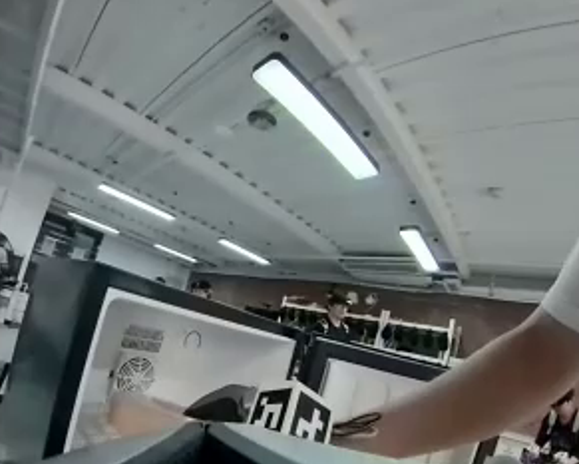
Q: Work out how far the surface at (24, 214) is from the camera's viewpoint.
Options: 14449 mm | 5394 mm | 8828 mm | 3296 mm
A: 3296 mm
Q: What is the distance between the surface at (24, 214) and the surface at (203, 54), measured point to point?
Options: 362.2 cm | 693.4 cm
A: 362.2 cm
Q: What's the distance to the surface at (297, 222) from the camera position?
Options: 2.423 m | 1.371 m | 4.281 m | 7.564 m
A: 4.281 m
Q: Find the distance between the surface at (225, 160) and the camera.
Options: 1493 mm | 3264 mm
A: 3264 mm
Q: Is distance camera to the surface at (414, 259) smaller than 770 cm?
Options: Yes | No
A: Yes
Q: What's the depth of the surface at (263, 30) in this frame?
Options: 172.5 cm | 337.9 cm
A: 172.5 cm
